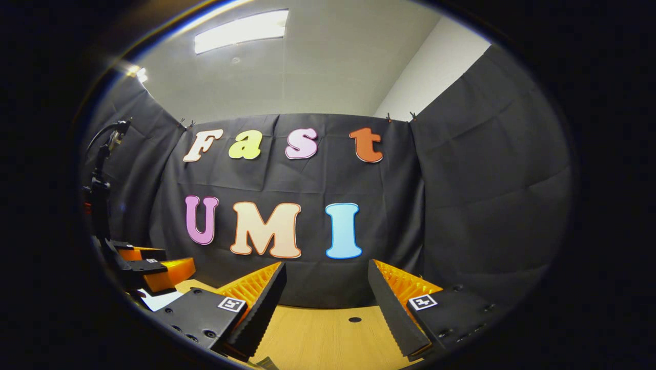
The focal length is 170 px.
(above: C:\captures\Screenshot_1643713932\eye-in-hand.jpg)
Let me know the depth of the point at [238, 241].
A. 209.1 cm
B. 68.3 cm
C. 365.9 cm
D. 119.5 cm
B
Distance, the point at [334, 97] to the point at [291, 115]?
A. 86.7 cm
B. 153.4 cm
B
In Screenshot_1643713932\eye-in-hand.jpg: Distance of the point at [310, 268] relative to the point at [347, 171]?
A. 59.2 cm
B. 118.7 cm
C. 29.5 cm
A
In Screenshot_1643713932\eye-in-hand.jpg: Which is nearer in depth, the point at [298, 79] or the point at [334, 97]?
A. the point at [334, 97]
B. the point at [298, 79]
B
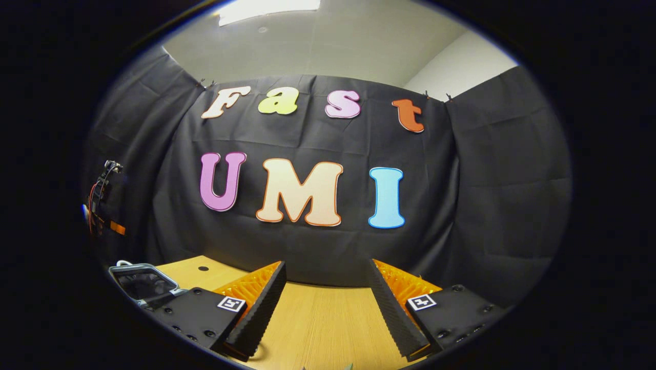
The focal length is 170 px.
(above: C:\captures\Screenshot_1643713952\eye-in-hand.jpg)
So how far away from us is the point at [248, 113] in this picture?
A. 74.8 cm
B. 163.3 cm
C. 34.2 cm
A
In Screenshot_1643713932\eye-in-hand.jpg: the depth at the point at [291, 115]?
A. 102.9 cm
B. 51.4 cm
A
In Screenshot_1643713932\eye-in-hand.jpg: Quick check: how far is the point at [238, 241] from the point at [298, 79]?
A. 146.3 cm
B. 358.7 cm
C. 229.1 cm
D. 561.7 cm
C
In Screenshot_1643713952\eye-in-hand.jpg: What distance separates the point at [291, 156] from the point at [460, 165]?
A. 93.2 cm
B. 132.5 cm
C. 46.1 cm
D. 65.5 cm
A
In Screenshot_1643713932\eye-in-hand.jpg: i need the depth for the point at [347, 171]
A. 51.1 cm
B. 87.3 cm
B
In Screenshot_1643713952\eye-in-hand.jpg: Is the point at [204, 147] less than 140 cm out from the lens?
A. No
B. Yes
B
